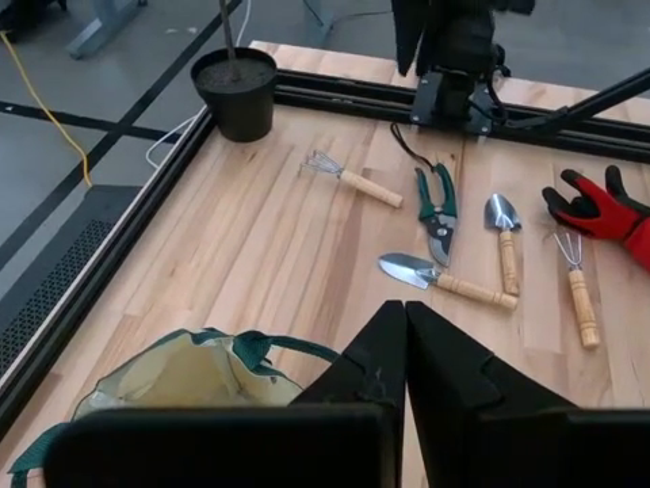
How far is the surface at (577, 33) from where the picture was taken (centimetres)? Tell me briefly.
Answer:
260.6 centimetres from the camera.
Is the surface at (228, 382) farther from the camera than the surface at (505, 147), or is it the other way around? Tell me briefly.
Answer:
the surface at (505, 147)
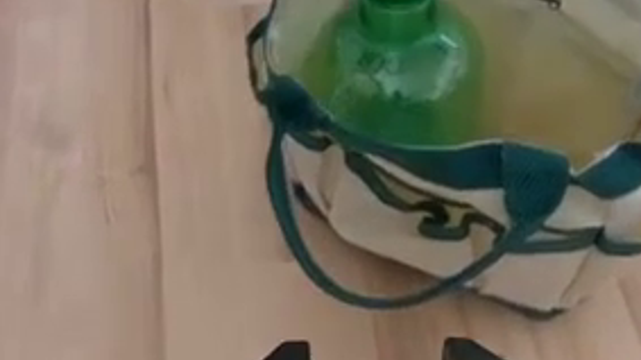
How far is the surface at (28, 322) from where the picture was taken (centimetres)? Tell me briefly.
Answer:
40.0 centimetres from the camera.
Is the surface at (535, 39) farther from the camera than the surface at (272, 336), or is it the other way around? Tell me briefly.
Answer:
the surface at (272, 336)
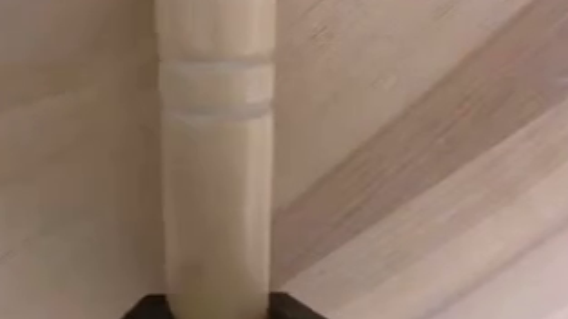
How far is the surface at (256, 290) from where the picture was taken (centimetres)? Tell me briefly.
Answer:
9.8 centimetres from the camera.
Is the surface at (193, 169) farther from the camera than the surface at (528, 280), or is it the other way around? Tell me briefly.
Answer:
the surface at (528, 280)
